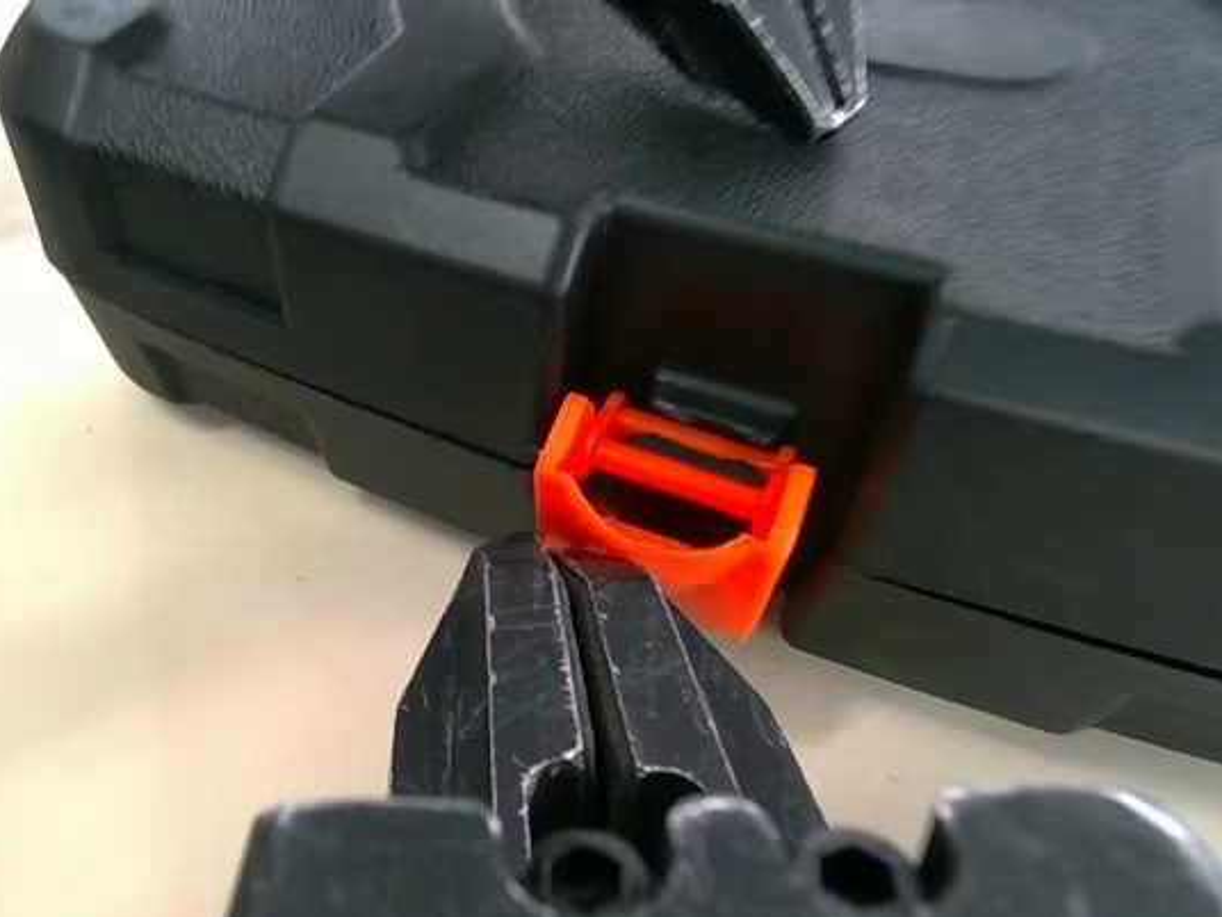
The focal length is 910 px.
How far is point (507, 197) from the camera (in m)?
0.105
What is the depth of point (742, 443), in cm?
10.9
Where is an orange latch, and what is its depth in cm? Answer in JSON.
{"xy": [721, 582], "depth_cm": 10.7}
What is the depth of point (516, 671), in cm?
6.8
